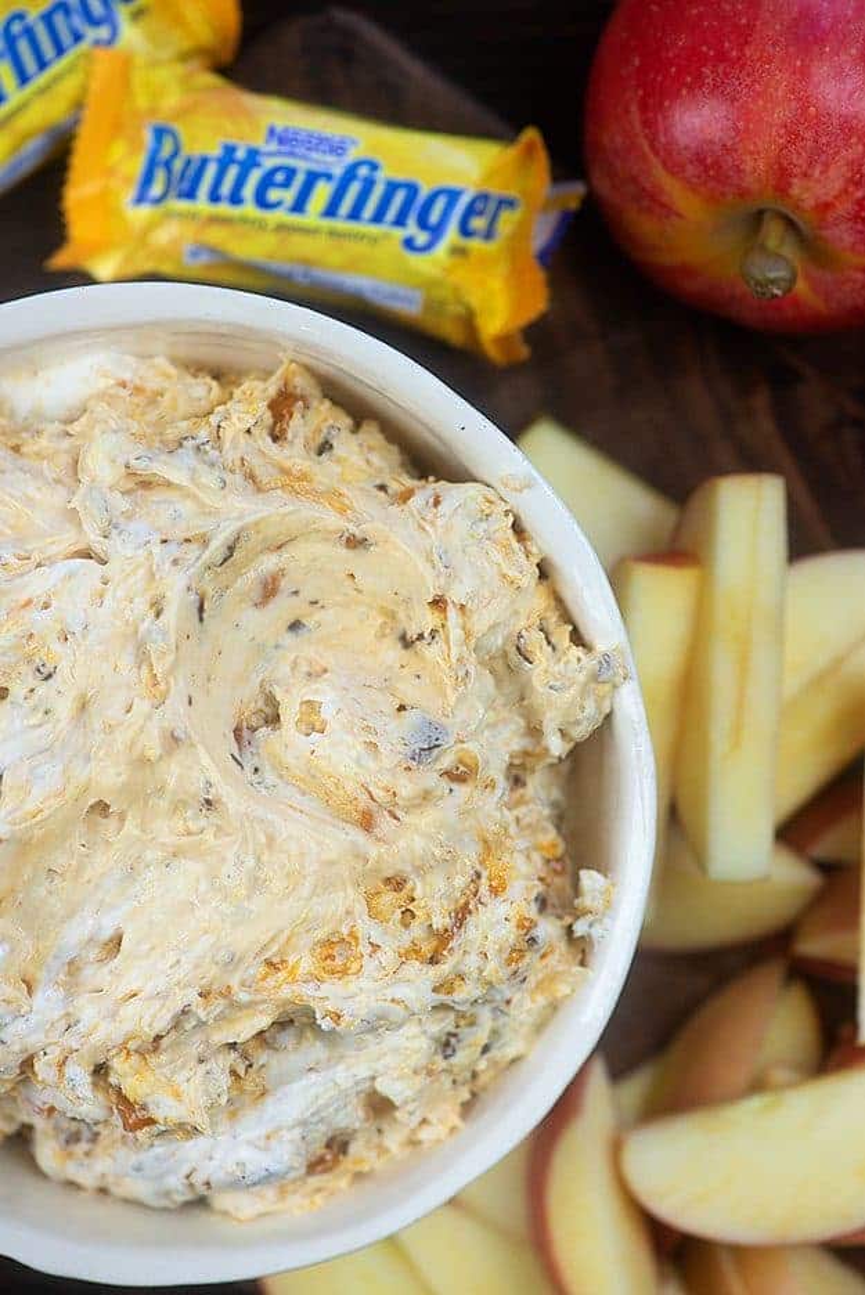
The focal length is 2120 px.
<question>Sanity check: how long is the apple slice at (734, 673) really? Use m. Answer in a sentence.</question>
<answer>Along its longest axis, the apple slice at (734, 673) measures 0.066 m.</answer>
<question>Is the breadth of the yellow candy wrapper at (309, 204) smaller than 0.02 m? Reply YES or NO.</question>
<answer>NO.</answer>
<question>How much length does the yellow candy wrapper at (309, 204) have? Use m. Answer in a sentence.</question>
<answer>The real-world length of the yellow candy wrapper at (309, 204) comes to approximately 0.081 m.</answer>
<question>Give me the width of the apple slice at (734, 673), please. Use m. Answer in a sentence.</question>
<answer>The estimated width of the apple slice at (734, 673) is 0.014 m.</answer>
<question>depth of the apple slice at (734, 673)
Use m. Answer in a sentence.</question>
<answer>The picture puts the apple slice at (734, 673) at a depth of 0.343 m.</answer>
